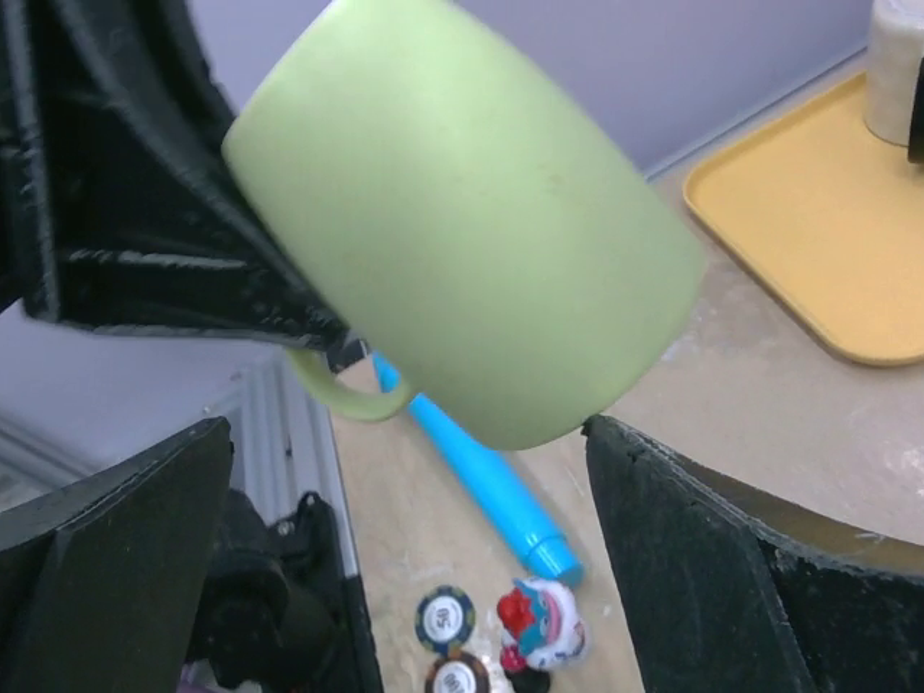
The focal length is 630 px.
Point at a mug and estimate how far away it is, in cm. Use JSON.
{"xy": [480, 234], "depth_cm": 12.9}
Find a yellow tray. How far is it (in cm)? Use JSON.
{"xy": [875, 238], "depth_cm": 38.7}
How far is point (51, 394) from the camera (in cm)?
59.9
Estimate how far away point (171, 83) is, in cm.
16.3
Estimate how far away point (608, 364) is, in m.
0.134
